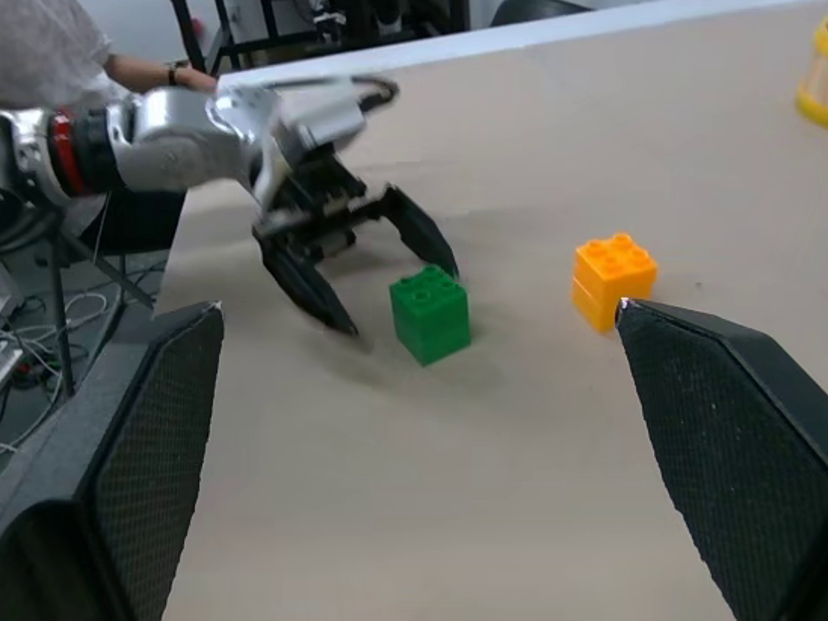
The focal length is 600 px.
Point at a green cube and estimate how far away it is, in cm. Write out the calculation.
Location: (429, 304)
Endpoints: (414, 277), (450, 352)
Apparent span = sqrt((450 - 414)^2 + (352 - 277)^2) = 83 px
Real span ≈ 4.5 cm
Depth = focal length * real span / apparent span = 600 * 4.5 / 83 = 32.5 cm
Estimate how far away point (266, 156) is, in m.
0.347
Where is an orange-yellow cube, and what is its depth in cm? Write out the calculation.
Location: (615, 269)
Endpoints: (575, 305), (642, 248)
Apparent span = sqrt((642 - 575)^2 + (305 - 248)^2) = 88 px
Real span ≈ 4.7 cm
Depth = focal length * real span / apparent span = 600 * 4.7 / 88 = 32.0 cm
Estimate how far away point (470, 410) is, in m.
0.294
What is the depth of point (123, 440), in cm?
6.3
